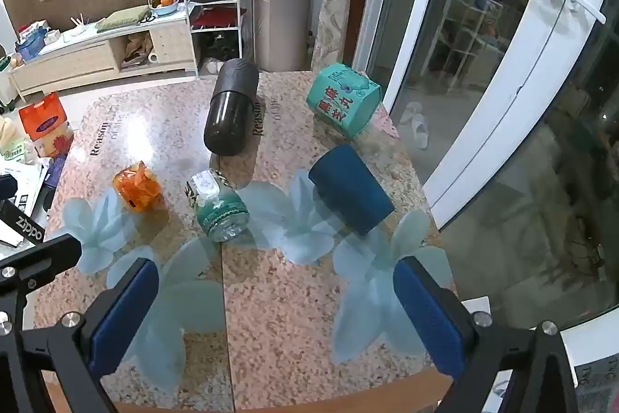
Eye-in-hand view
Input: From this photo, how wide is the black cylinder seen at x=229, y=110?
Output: I'd estimate 7.6 cm.
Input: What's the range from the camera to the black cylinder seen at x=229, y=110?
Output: 42.0 cm from the camera.
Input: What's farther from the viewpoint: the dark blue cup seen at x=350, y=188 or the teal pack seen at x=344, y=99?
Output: My answer is the teal pack.
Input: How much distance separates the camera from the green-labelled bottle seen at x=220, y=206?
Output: Estimated at 33.1 cm.
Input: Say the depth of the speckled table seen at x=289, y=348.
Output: I'd say 29.5 cm.
